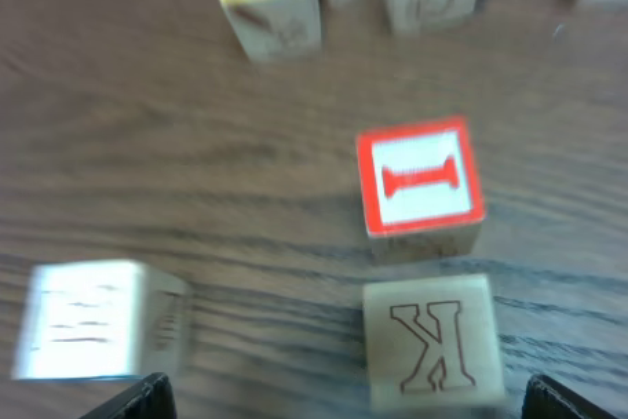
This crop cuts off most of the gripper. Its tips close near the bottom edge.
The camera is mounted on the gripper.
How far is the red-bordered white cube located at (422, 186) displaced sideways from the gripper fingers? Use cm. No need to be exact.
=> right by 2 cm
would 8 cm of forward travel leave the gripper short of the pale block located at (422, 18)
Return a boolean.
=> true
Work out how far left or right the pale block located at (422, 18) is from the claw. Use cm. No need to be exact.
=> right by 3 cm
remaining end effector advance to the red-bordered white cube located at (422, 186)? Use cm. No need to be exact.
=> ~4 cm
